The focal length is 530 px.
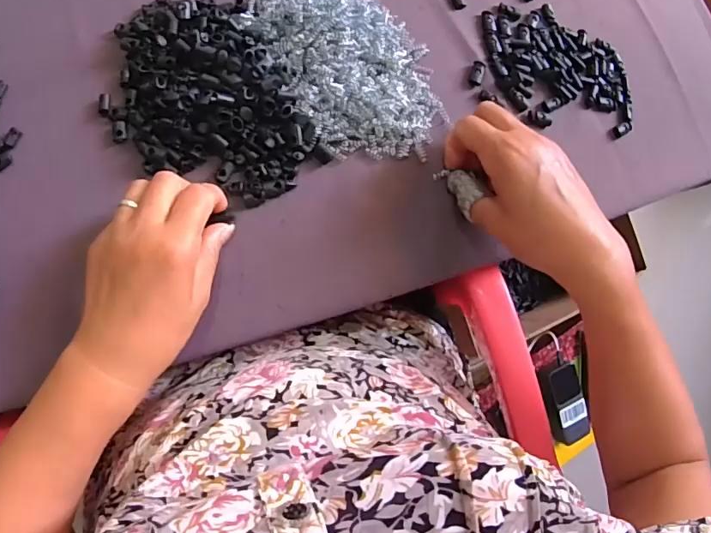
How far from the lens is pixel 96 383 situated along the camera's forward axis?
10.37 inches

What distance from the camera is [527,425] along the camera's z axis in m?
0.401

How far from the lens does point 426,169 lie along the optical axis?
0.380 metres

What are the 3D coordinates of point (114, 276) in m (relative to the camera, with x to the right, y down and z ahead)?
(-0.135, 0.005, 0.276)

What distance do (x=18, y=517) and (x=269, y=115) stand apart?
0.989 ft

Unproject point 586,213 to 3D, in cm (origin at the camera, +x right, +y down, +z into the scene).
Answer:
(14.8, -3.4, 30.9)

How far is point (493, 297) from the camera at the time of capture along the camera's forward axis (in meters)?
0.411

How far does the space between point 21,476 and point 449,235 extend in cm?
32.2

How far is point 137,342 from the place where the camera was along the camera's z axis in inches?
10.68

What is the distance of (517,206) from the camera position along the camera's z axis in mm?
309

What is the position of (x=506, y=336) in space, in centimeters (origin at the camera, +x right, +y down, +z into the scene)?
(12.2, 5.4, 40.7)

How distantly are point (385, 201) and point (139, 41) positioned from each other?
21.4 centimetres

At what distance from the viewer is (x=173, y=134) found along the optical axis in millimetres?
334

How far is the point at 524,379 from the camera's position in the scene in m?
0.404

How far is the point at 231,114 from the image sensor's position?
33.6cm
